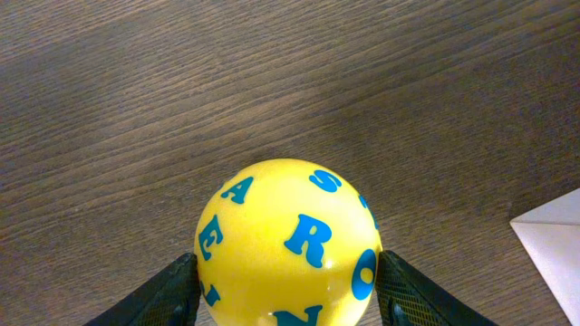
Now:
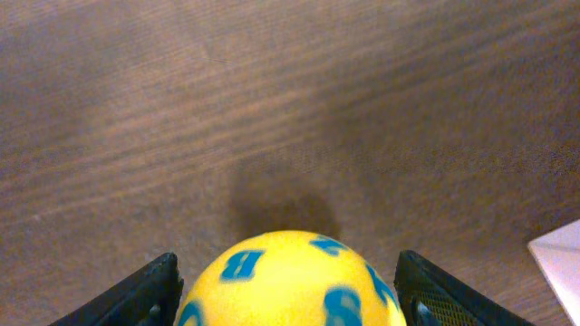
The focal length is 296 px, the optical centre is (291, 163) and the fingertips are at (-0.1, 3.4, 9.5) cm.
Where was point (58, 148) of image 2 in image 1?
[90, 148]
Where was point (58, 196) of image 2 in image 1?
[93, 190]
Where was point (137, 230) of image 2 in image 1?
[163, 218]
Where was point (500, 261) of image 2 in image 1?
[486, 238]
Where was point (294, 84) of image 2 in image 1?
[298, 86]
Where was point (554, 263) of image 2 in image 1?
[534, 238]
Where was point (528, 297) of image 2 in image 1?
[512, 269]
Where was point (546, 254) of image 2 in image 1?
[527, 231]
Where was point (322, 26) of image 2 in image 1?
[321, 33]
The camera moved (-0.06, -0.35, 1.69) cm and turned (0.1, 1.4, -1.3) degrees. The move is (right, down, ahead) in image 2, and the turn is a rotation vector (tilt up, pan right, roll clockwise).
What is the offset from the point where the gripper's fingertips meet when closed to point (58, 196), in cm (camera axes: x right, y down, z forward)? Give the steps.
Match in image 1: (93, 190)
Lens distortion: small
With the camera's turn undone = (93, 190) rotated by (-0.1, -1.4, 1.3) degrees = (82, 186)
Disparity in x = 82 - 58 = 24 px
Pixels from centre = 82 - 291 = -209 px
Depth = (focal length * move right - pixels from centre * move ahead) / disparity = (296 * (-0.06) - (-209) * 1.69) / 24 = (-17.76 - (-353.21)) / 24 = 335.45 / 24 = 14.0 cm
Right of the camera ≈ -11.2 cm
Down from the camera ≈ 1.6 cm
From the fingertips = (right, down, depth) - fingertips = (-11.2, 1.6, 14.0) - (-0.1, 3.4, 9.5) = (-11.1, -1.8, 4.5) cm
Would the fingertips close on that exact spot? no
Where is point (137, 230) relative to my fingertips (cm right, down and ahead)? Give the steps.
Match in image 1: (163, 218)
Lens distortion: small
With the camera's turn undone = (163, 218) rotated by (-0.1, -1.4, 1.3) degrees = (153, 216)
Disparity in x = 153 - 137 = 16 px
Pixels from centre = 153 - 291 = -138 px
Depth = (focal length * move right - pixels from centre * move ahead) / disparity = (296 * (-0.06) - (-138) * 1.69) / 16 = (-17.76 - (-233.22)) / 16 = 215.46 / 16 = 13.5 cm
Right of the camera = (x - centre x) * depth / focal length = (137 - 291) * 13.5 / 296 = -7.0 cm
Down from the camera = (y - centre y) * depth / focal length = (230 - 163) * 13.5 / 296 = 3.1 cm
From the fingertips = (right, down, depth) - fingertips = (-7.0, 3.1, 13.5) - (-0.1, 3.4, 9.5) = (-6.9, -0.3, 4.0) cm
Would the fingertips close on that exact spot? no
